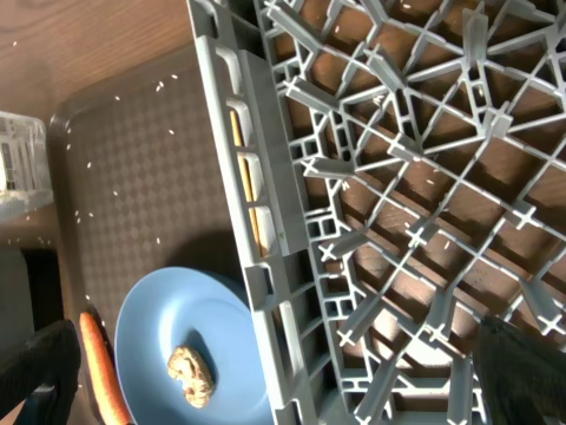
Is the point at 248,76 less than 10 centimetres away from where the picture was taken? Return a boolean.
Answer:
false
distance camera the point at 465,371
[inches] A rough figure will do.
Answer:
It's about 10 inches away.
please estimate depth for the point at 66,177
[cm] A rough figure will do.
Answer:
Roughly 48 centimetres from the viewpoint.
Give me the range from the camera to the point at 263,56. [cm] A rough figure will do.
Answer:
Somewhere near 33 centimetres.
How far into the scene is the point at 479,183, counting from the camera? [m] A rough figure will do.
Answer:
Roughly 0.27 metres from the viewpoint.
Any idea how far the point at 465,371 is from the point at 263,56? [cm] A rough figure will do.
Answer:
Around 29 centimetres, point to point.
